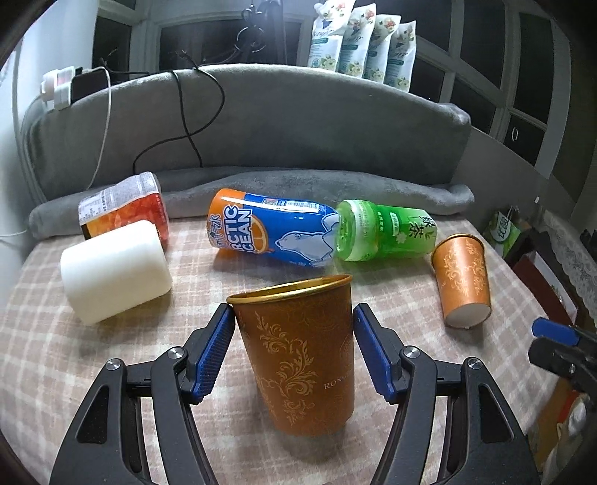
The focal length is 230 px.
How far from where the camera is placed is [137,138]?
232 millimetres

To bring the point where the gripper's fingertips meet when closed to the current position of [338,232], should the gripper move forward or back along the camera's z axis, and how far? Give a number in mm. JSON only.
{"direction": "forward", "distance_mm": 74}

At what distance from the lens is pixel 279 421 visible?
0.095 m

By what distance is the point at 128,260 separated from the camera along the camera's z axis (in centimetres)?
14.2

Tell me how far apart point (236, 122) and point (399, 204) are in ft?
0.862

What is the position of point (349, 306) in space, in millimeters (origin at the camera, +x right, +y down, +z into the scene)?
(27, 28, 106)

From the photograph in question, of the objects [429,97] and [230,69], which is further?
[429,97]

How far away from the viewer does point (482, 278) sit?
0.543ft

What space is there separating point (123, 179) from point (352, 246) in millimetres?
333

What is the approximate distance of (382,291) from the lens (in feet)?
0.727

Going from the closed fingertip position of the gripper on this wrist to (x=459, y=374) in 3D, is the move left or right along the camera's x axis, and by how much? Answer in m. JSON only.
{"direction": "right", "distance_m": 0.062}

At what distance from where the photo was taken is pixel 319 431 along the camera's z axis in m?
0.089

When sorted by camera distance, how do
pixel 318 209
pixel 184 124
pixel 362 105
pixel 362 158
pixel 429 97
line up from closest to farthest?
pixel 318 209 < pixel 184 124 < pixel 362 105 < pixel 362 158 < pixel 429 97

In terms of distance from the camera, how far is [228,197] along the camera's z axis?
21.1 cm

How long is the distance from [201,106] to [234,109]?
42mm

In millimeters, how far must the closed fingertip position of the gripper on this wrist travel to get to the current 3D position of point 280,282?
91

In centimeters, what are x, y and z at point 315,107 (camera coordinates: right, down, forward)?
(2.8, -18.8, 26.5)

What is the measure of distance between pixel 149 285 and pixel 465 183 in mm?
589

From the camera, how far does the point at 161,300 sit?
0.605ft

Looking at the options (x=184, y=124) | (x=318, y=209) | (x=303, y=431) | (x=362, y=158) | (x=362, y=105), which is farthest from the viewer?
(x=362, y=158)

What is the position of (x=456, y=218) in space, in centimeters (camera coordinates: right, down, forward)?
(31.0, -5.6, 35.8)

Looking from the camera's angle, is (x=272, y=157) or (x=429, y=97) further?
(x=429, y=97)

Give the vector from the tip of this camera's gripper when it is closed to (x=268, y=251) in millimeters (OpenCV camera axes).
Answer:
(-24, -31, 83)

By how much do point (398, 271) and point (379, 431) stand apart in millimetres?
177

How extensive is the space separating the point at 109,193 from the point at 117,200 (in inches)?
0.62

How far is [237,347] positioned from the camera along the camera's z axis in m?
0.165

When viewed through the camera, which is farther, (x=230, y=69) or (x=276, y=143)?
(x=276, y=143)
